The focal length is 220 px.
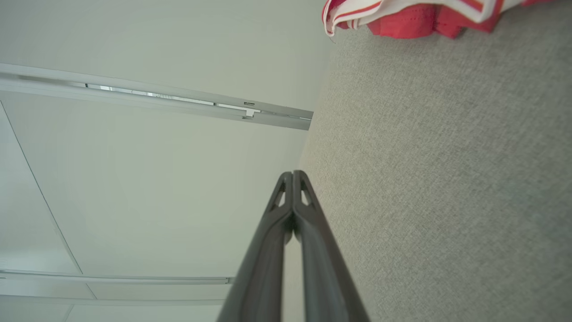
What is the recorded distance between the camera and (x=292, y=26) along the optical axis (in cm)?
62.6

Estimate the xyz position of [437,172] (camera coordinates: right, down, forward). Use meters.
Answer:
(0.103, 0.009, 0.148)

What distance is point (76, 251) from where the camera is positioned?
87.1 cm

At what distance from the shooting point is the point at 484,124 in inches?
4.85

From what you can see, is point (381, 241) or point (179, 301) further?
point (179, 301)

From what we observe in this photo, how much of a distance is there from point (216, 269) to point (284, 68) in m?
0.998

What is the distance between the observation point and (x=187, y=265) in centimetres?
104.1

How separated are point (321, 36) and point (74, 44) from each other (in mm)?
677

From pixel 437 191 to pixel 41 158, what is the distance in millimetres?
1020

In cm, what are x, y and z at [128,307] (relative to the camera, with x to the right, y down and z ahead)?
(-79.5, 74.7, 107.1)

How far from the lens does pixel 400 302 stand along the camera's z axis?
0.167 metres

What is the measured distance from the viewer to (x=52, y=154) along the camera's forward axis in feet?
2.172

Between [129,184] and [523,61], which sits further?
[129,184]

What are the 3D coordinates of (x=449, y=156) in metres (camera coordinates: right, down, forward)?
(0.106, -0.002, 0.142)

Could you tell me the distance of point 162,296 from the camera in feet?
3.690

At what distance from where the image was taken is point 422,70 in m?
0.169

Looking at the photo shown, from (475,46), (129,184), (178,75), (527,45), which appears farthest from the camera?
(129,184)

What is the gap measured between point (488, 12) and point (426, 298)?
0.570 ft

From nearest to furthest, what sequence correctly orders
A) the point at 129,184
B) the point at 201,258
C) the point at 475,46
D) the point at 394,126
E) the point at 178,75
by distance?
the point at 475,46
the point at 394,126
the point at 178,75
the point at 129,184
the point at 201,258

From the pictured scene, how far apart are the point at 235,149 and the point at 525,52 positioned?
0.744 m

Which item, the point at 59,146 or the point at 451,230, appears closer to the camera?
the point at 451,230

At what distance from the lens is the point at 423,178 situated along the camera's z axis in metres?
0.159

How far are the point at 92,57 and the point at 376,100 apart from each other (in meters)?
0.746
